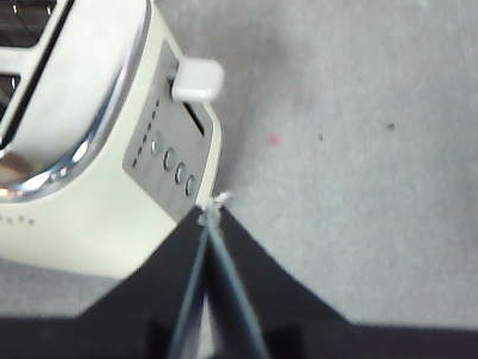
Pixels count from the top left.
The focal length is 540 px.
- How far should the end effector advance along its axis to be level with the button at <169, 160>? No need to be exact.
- 18cm
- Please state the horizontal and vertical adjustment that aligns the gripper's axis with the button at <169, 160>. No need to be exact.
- 3cm left, 7cm down
